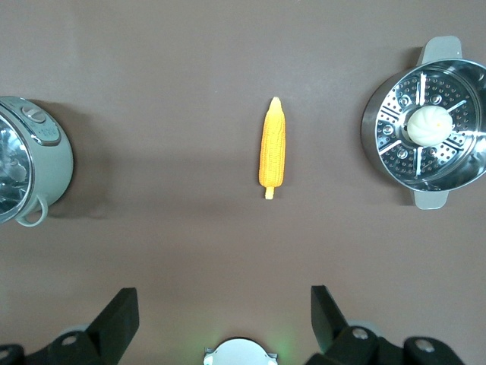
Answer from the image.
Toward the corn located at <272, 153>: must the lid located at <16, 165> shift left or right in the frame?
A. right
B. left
A. right
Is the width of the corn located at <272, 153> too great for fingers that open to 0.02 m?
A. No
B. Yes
B. Yes
